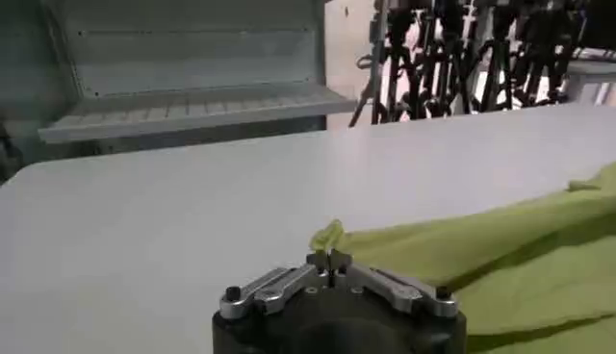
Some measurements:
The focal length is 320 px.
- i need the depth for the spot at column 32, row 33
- approximately 92.0 centimetres
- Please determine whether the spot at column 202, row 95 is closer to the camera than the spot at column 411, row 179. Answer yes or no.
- no
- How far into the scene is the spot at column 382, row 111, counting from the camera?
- approximately 130.0 centimetres
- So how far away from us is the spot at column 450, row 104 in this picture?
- approximately 162.0 centimetres
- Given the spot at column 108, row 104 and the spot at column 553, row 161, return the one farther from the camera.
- the spot at column 108, row 104
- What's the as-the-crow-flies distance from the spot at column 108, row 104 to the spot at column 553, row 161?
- approximately 119.2 centimetres
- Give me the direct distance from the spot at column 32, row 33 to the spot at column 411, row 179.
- approximately 115.1 centimetres
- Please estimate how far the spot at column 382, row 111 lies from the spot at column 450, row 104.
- approximately 54.2 centimetres
